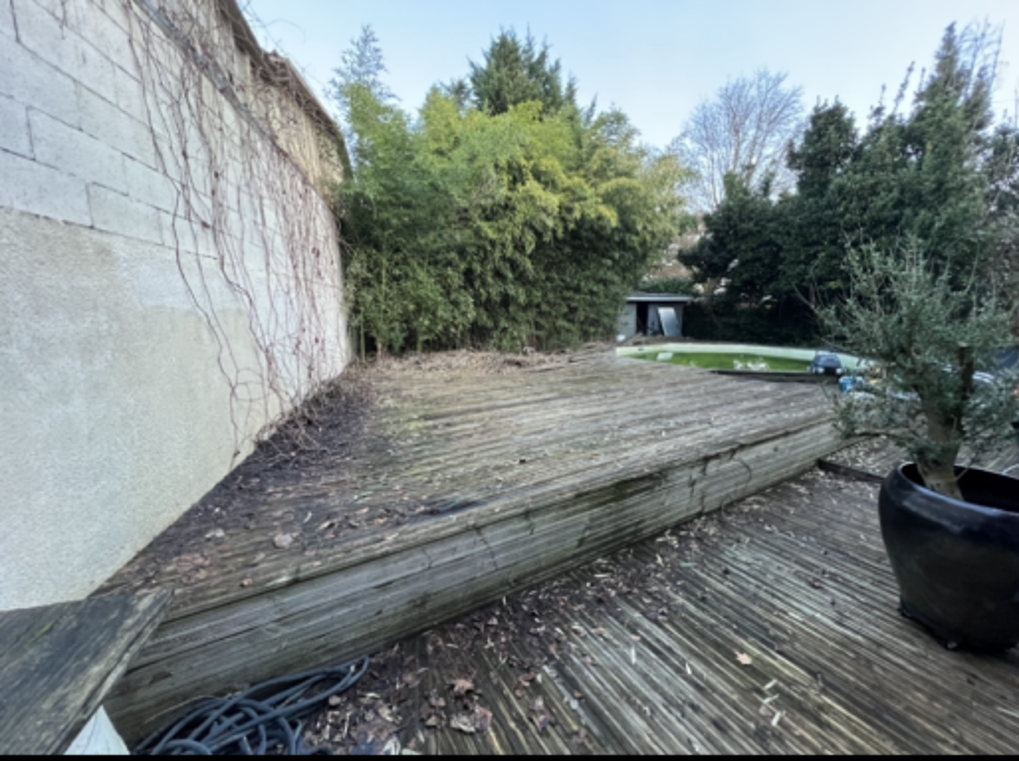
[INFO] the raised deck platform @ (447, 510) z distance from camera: 218 centimetres
